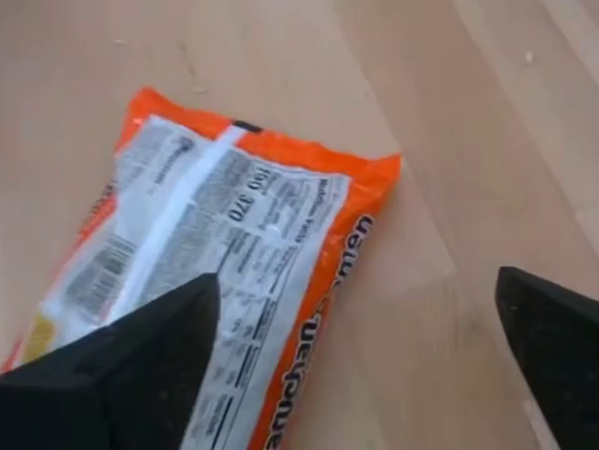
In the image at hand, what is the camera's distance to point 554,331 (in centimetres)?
8.2

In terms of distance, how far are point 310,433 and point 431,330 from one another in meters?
0.06

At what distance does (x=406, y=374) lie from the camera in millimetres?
150

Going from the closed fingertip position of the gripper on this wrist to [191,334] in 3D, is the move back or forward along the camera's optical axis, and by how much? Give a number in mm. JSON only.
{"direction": "back", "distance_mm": 21}

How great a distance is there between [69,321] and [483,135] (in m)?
0.18

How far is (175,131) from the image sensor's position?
0.580ft

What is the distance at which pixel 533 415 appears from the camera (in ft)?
0.45

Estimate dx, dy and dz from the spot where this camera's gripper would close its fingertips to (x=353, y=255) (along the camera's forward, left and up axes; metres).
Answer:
(0.037, -0.004, 0.007)

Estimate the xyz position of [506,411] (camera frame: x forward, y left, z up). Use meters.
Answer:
(0.139, -0.073, -0.066)

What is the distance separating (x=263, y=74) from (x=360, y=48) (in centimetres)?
4.7

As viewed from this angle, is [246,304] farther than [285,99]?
No

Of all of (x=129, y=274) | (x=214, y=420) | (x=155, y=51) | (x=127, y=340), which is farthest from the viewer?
(x=155, y=51)

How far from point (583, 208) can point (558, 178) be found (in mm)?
15

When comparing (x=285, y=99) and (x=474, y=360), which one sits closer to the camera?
(x=474, y=360)

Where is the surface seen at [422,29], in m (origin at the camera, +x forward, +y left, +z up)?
(0.182, -0.056, 0.090)

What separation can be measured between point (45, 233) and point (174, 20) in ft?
0.41

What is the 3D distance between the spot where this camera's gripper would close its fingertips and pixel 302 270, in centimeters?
3.6

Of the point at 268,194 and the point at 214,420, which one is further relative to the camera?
the point at 268,194

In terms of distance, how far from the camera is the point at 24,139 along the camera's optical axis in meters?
0.22

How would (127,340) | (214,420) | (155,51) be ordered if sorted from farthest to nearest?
(155,51)
(214,420)
(127,340)

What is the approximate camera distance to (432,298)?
154 mm

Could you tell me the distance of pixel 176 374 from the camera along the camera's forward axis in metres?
0.08

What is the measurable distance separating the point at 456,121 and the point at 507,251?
0.190ft

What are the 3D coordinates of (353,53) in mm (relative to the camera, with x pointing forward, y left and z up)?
(187, -25, 80)

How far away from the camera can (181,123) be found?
0.591 feet

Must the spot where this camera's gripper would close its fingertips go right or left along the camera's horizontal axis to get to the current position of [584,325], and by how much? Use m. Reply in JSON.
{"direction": "right", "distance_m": 0.038}

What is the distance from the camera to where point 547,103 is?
0.16 m
